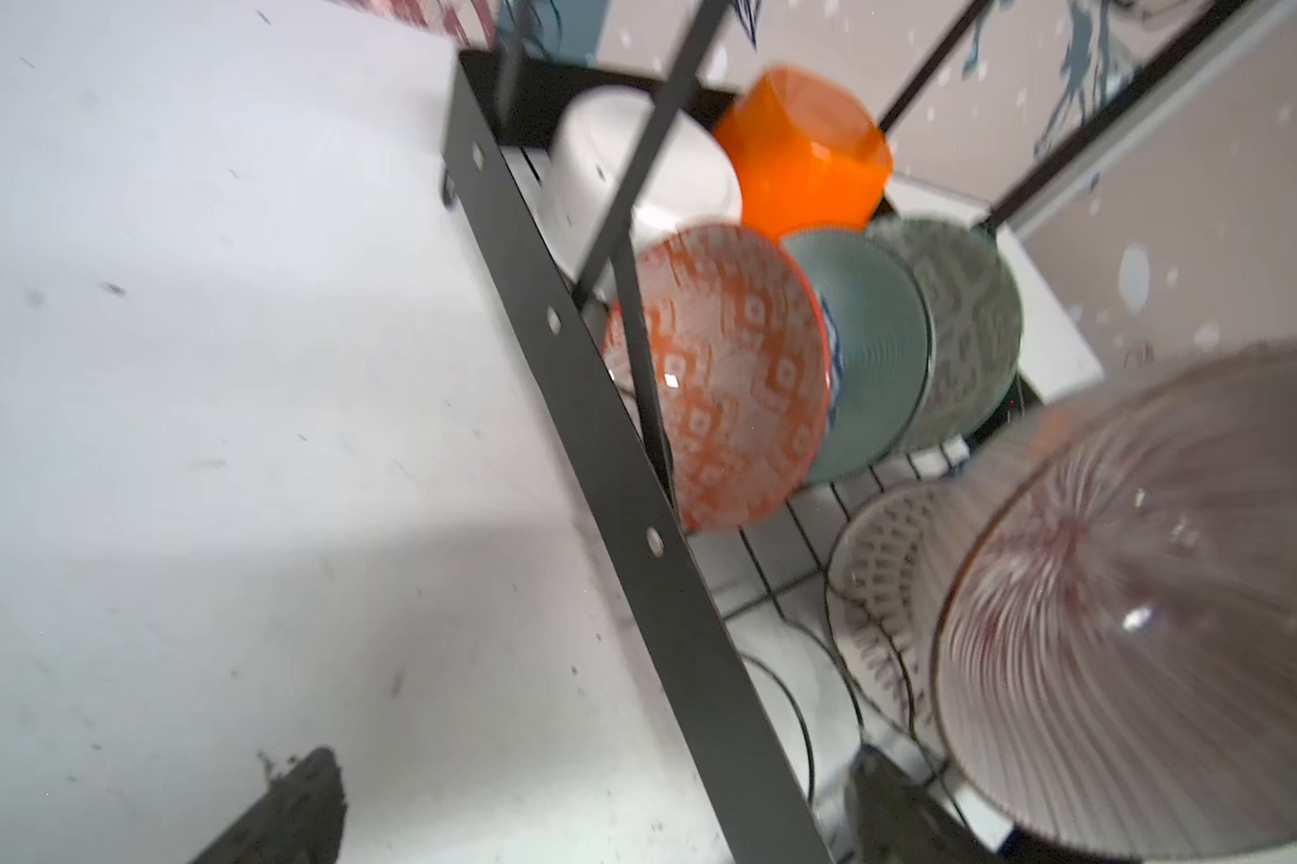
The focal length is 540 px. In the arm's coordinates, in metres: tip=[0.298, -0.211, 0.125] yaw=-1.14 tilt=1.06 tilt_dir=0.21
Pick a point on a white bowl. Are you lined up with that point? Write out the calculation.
White bowl: pixel (692, 190)
Going straight down, the gripper lands at: (466, 797)
Gap right in the image: about 0.072 m
Gap up in the image: about 0.247 m
Image right, in the arm's axes = (cos(yaw), sin(yaw)) = (cos(-1.14), sin(-1.14)) = (0.418, -0.909)
Image up, in the arm's axes = (-sin(yaw), cos(yaw)) = (0.909, 0.418)
Move = gap right * image right + gap up * image up = 0.072 * (0.418, -0.909) + 0.247 * (0.909, 0.418) = (0.255, 0.038) m
Goal = tip + move = (0.298, -0.211) + (0.255, 0.038) = (0.553, -0.173) m
Length of the move = sqrt(0.255^2 + 0.038^2) = 0.258 m
Lined up (within 0.02 m)? 0.258 >= 0.02, so no
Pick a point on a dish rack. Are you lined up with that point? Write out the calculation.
Dish rack: pixel (697, 580)
Going straight down, the gripper lands at: (466, 797)
Gap right in the image: about 0.055 m
Gap up in the image: about 0.054 m
Image right, in the arm's axes = (cos(yaw), sin(yaw)) = (cos(-1.14), sin(-1.14)) = (0.418, -0.909)
Image up, in the arm's axes = (-sin(yaw), cos(yaw)) = (0.909, 0.418)
Move = gap right * image right + gap up * image up = 0.055 * (0.418, -0.909) + 0.054 * (0.909, 0.418) = (0.072, -0.027) m
Goal = tip + move = (0.298, -0.211) + (0.072, -0.027) = (0.370, -0.238) m
Length of the move = sqrt(0.072^2 + (-0.027)^2) = 0.077 m
Lined up (within 0.02 m)? 0.077 >= 0.02, so no
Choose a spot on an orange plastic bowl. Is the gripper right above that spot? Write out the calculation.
Orange plastic bowl: pixel (803, 140)
Going straight down, the gripper lands at: (466, 797)
Gap right in the image: about 0.123 m
Gap up in the image: about 0.273 m
Image right, in the arm's axes = (cos(yaw), sin(yaw)) = (cos(-1.14), sin(-1.14)) = (0.418, -0.909)
Image up, in the arm's axes = (-sin(yaw), cos(yaw)) = (0.909, 0.418)
Move = gap right * image right + gap up * image up = 0.123 * (0.418, -0.909) + 0.273 * (0.909, 0.418) = (0.300, 0.002) m
Goal = tip + move = (0.298, -0.211) + (0.300, 0.002) = (0.598, -0.209) m
Length of the move = sqrt(0.300^2 + 0.002^2) = 0.300 m
Lined up (within 0.02 m)? 0.300 >= 0.02, so no
